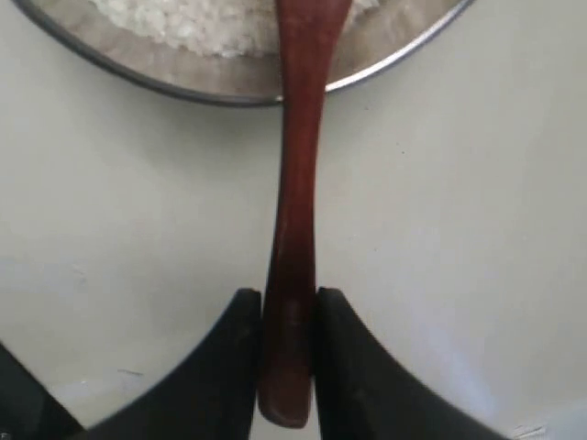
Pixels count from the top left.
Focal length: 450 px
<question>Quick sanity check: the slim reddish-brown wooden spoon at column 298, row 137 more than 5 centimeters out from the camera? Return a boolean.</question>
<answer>true</answer>
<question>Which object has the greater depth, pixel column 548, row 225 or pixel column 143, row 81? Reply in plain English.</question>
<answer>In terms of distance to the camera, between pixel column 548, row 225 and pixel column 143, row 81 the larger belongs to pixel column 548, row 225.</answer>
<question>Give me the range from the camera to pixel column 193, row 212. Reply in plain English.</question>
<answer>The distance from the camera to pixel column 193, row 212 is 22.8 centimeters.</answer>
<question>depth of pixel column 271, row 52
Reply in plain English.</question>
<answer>The distance from the camera to pixel column 271, row 52 is 13.5 centimeters.</answer>
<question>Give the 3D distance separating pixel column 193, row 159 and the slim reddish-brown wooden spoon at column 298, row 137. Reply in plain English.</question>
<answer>The real-world distance between pixel column 193, row 159 and the slim reddish-brown wooden spoon at column 298, row 137 is approximately 11.9 centimeters.</answer>
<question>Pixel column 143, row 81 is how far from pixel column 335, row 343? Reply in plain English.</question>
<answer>The actual distance between pixel column 335, row 343 and pixel column 143, row 81 is close to 7.5 centimeters.</answer>
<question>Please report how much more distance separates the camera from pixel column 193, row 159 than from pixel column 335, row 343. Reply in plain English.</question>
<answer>From the viewpoint, pixel column 193, row 159 is farther than pixel column 335, row 343 by approximately 12.0 centimeters.</answer>
